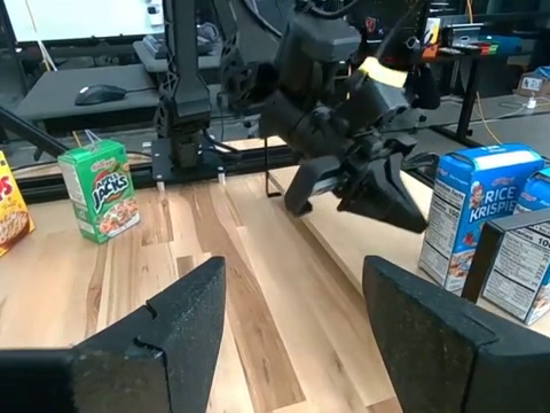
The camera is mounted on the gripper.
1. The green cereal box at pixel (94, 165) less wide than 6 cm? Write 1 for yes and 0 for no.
0
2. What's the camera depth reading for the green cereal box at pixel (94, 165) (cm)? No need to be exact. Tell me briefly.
Approximately 45 cm.
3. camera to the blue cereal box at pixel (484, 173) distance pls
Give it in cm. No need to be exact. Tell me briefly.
About 29 cm from the camera.
